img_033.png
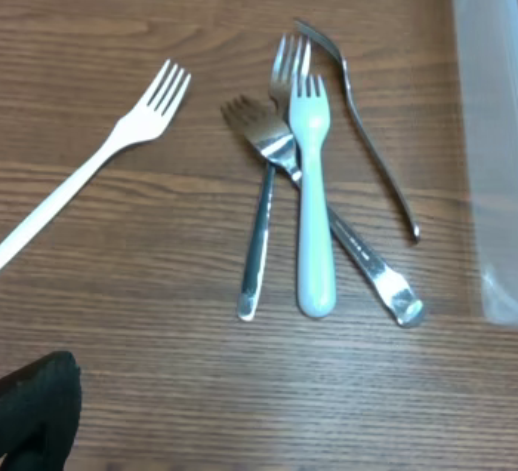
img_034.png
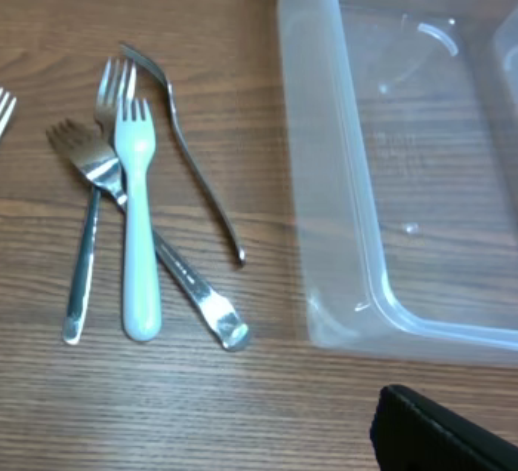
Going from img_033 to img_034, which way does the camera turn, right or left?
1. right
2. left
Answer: 1. right
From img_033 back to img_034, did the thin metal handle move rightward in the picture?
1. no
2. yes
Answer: 1. no
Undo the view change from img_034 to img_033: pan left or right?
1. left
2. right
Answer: 2. right
